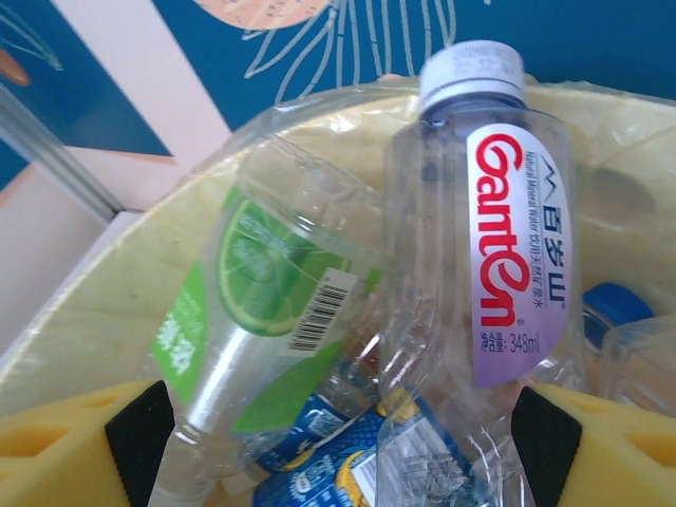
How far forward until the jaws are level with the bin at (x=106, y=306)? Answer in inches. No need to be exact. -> That'd be 2 inches.
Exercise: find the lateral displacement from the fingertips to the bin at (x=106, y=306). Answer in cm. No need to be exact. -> About 9 centimeters left.
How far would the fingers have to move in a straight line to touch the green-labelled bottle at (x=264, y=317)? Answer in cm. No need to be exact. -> Around 5 centimeters to the green-labelled bottle at (x=264, y=317).
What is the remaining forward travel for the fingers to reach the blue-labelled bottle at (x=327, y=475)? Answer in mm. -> Something like 29 millimeters.
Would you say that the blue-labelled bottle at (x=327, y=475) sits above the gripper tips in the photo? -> No.
